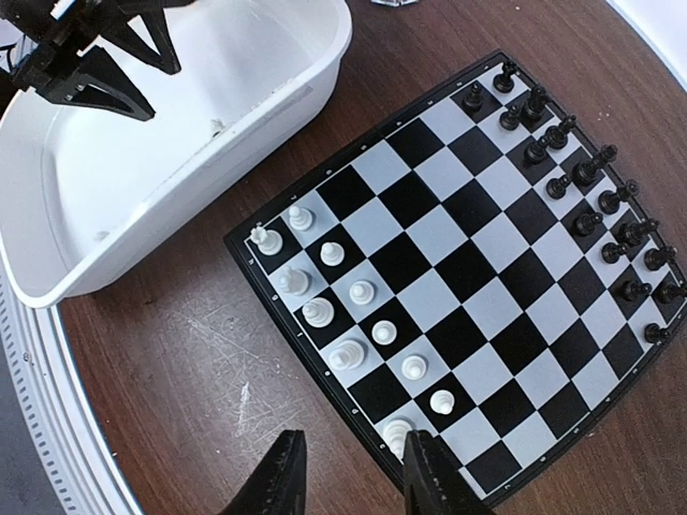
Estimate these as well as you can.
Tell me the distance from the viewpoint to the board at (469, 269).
about 23.6 centimeters
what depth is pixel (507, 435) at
about 21.3 centimeters
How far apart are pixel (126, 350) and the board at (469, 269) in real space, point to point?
about 29.0 centimeters
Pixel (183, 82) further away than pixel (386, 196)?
yep
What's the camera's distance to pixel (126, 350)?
about 27.4 centimeters
